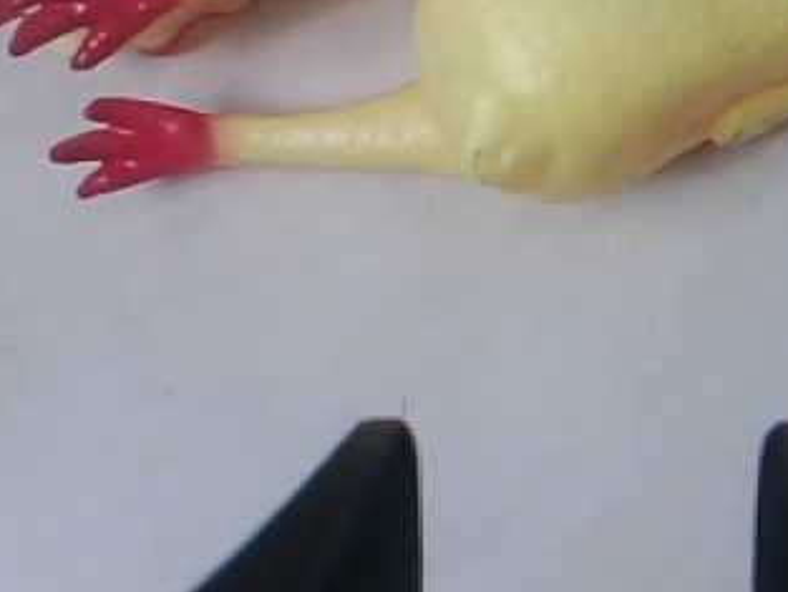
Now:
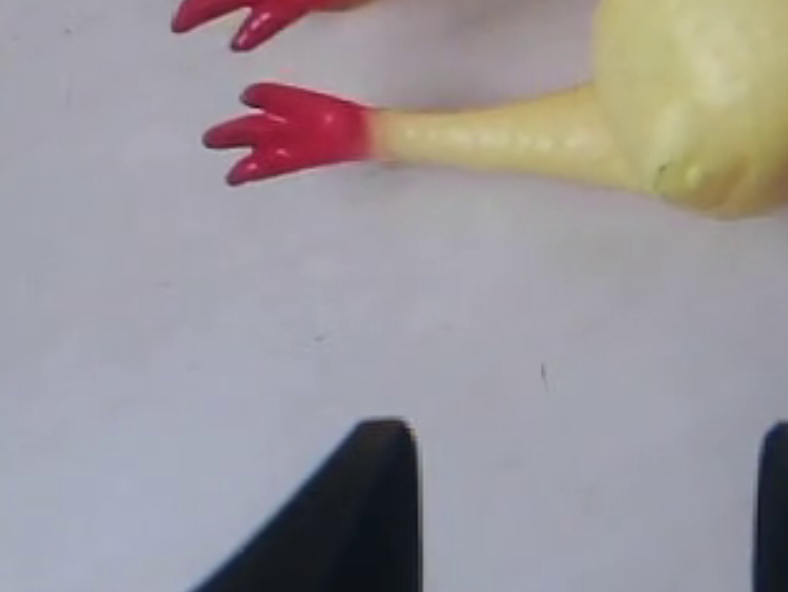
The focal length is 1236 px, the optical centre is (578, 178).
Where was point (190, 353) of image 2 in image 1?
[33, 418]
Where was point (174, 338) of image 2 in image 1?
[16, 404]
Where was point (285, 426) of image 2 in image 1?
[139, 484]
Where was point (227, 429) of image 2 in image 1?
[78, 493]
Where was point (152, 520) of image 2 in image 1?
out of view
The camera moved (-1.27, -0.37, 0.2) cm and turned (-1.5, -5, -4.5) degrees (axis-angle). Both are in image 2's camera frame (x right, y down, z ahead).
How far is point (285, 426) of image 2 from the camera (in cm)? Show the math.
In image 1: (139, 484)
Lens distortion: small
Without the rotation = (139, 484) rotated by (1.5, 5, 4.5) degrees = (239, 412)
Shift in x = 239 − 285 = -46 px
Pixels from centre = 239 − 578 = -339 px
Depth = (focal length × move right − pixels from centre × move ahead) ÷ shift = (1236 × (-1.27) − (-339) × 0.2) ÷ (-46) = (-1569.72 − (-67.8)) ÷ (-46) = -1501.92 ÷ (-46) = 32.7 cm
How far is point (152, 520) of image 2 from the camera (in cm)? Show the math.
In image 1: out of view, so can't triangulate
Estimated depth ≈ 33.1 cm
